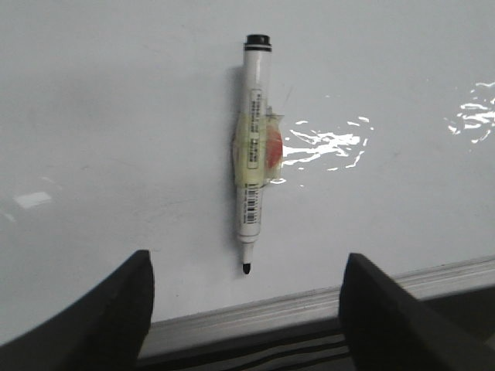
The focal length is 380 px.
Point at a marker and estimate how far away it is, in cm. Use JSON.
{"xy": [250, 143], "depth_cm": 21.1}
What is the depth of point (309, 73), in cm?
23.6
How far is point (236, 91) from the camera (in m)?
0.23
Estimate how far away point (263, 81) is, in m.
0.21
